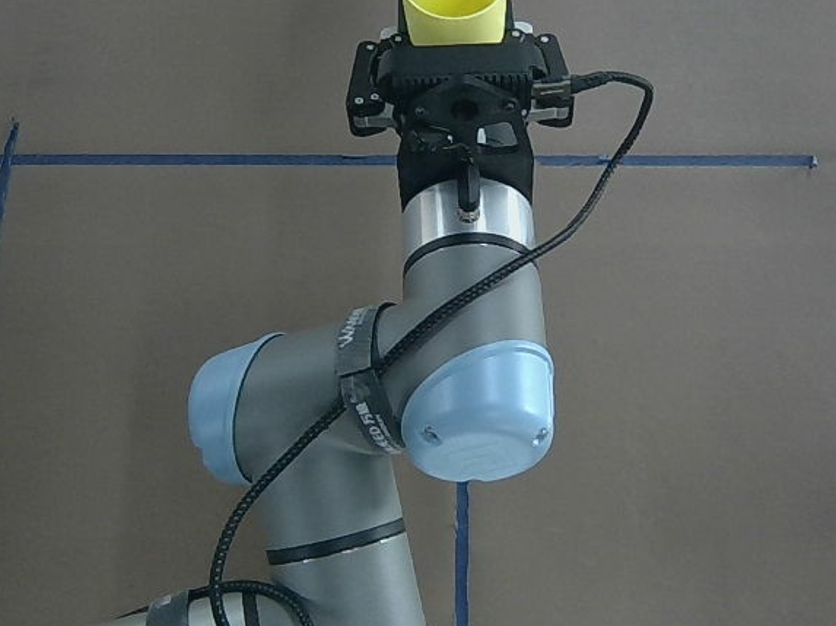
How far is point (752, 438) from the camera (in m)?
0.814
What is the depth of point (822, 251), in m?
0.867
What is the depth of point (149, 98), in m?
0.918
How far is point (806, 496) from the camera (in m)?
0.796
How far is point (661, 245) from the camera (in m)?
0.869
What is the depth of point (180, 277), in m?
0.857
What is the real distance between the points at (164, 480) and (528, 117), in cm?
41.3
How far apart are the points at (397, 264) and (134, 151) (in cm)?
25.6
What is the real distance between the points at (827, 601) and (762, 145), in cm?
38.7
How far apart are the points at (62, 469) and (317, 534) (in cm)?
37.1
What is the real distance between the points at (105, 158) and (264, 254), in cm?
17.2
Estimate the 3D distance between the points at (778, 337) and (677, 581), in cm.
21.7
